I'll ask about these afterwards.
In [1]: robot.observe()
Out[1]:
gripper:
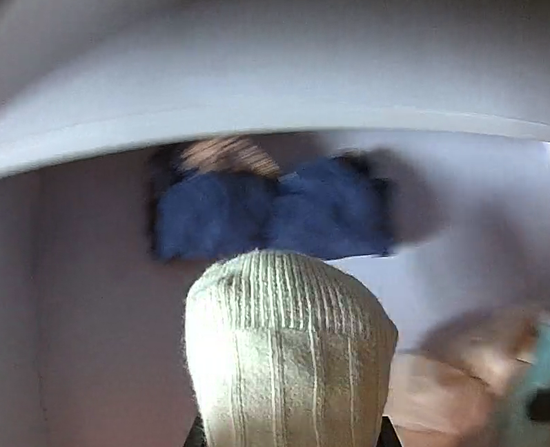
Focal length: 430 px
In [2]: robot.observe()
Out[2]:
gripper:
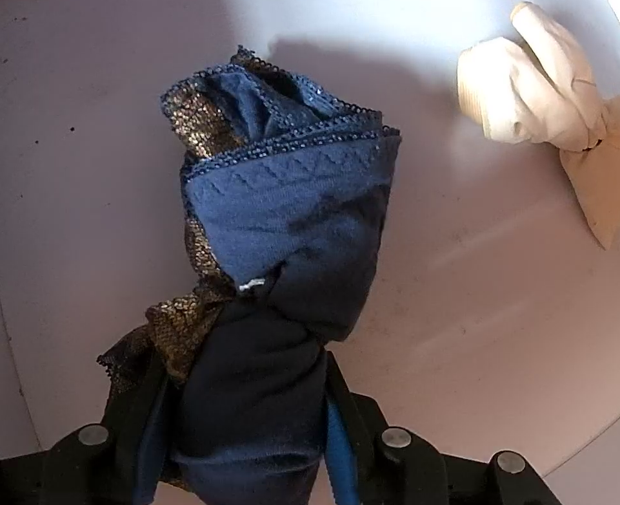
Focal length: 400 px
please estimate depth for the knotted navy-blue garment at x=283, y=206 9.1 cm
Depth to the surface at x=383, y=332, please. 15.1 cm
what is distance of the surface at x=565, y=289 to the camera 17.2 cm
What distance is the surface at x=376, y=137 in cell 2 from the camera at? 9.5 cm
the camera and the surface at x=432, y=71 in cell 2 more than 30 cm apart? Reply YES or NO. NO
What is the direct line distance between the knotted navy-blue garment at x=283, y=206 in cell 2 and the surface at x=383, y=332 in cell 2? 8.1 cm
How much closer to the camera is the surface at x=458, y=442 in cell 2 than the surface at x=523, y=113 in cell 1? 5.8 cm
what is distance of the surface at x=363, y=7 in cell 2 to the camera 16.1 cm
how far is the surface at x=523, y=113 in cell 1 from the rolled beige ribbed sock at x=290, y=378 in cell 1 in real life 21.4 cm
